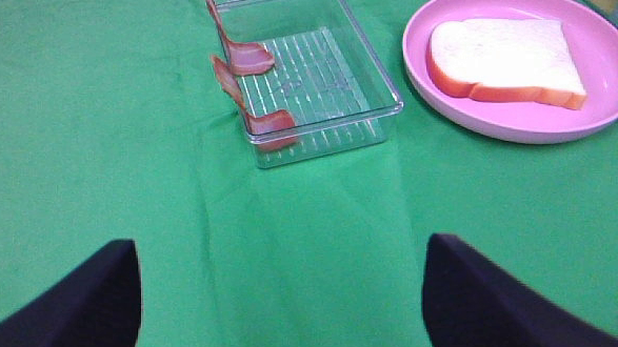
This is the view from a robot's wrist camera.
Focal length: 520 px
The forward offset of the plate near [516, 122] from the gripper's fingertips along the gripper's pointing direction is 33cm.
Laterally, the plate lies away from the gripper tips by 22cm to the right.
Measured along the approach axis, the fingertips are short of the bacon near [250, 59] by 43cm.
